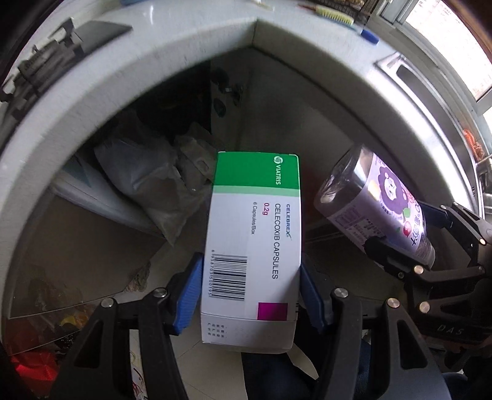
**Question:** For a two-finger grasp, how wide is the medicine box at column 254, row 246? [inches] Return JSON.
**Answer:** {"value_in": 2.1}

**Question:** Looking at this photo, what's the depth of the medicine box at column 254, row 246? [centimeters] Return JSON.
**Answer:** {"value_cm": 9.8}

